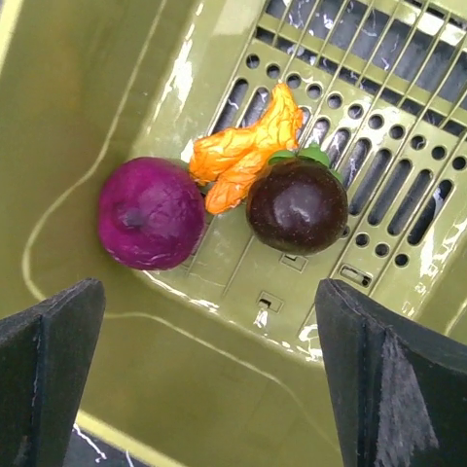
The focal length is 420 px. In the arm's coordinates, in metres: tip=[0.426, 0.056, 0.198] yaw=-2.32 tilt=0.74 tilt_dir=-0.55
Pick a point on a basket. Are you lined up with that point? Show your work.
Basket: pixel (43, 117)
Spot straight below the gripper: (253, 225)
Error right in the image ≈ -0.094 m
Error up in the image ≈ 0.066 m
Image right, in the arm's axes = (cos(yaw), sin(yaw)) = (cos(-2.32), sin(-2.32)) = (-0.681, -0.732)
Image up, in the arm's axes = (-sin(yaw), cos(yaw)) = (0.732, -0.681)
Move = error right × image right + error up × image up = -0.094 × (-0.681, -0.732) + 0.066 × (0.732, -0.681) = (0.112, 0.024) m
Goal = tip + move = (0.426, 0.056) + (0.112, 0.024) = (0.538, 0.080) m
Distance to move = √(0.112² + 0.024²) = 0.115 m
Lined up (within 0.02 m)? 0.115 ≥ 0.02, so no
